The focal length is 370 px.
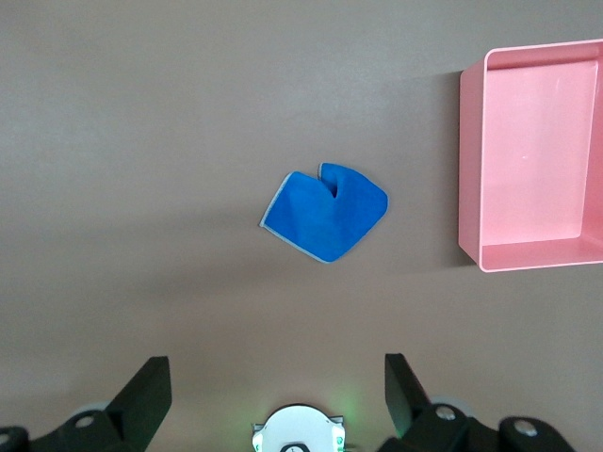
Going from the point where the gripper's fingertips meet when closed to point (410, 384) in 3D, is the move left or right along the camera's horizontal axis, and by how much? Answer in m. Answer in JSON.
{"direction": "right", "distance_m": 0.047}

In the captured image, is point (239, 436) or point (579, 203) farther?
point (239, 436)

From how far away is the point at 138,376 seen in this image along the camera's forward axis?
12.9 centimetres

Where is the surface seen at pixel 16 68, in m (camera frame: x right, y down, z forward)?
(-0.465, -0.258, 0.585)

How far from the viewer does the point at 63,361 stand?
2.335 ft

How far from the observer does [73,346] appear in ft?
2.31

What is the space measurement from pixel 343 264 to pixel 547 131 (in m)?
0.41

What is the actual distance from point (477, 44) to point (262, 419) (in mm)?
791

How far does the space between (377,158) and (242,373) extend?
483mm

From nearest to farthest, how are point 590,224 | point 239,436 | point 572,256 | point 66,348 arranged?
point 572,256 → point 590,224 → point 66,348 → point 239,436

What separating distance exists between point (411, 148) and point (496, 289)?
12.21 inches

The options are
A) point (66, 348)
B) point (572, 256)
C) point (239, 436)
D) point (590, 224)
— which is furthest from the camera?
point (239, 436)

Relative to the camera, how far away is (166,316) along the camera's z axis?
2.258 feet

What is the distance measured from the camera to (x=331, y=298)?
0.68 metres

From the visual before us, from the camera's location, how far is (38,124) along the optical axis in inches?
23.86

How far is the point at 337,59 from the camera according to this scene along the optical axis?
58.0 centimetres

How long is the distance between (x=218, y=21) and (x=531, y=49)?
460mm

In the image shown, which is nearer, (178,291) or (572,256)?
(572,256)

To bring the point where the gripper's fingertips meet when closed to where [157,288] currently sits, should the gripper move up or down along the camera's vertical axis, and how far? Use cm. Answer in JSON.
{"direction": "down", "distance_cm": 5.4}

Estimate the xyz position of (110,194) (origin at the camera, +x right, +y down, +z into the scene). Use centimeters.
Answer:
(-33.7, -5.8, 63.3)

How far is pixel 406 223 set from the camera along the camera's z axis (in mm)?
645

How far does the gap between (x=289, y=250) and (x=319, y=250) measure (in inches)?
2.13

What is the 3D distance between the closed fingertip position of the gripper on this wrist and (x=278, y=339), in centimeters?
55.8

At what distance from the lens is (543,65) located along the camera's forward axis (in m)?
0.58

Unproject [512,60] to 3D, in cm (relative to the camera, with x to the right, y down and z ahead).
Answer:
(31.2, -25.0, 54.1)

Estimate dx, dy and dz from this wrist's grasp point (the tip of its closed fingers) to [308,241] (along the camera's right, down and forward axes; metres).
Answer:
(0.019, -0.035, 0.486)
